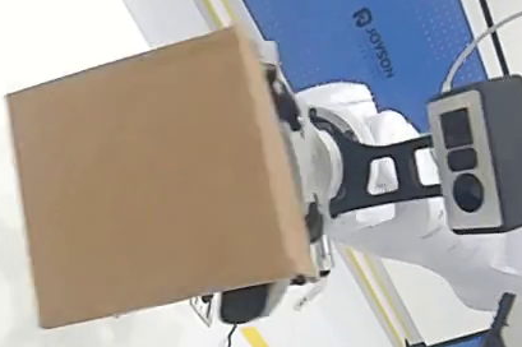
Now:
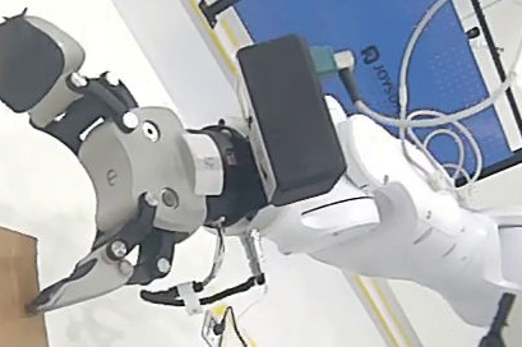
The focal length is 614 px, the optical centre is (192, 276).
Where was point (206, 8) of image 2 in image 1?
out of view
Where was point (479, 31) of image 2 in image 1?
out of view
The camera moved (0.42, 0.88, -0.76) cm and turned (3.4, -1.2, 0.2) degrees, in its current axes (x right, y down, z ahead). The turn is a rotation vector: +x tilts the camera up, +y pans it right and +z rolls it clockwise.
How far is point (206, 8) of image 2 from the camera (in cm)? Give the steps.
In image 1: out of view, so can't triangulate
Depth ≈ 295.4 cm
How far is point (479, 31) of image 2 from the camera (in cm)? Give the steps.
In image 1: out of view, so can't triangulate
Depth ≈ 283.1 cm
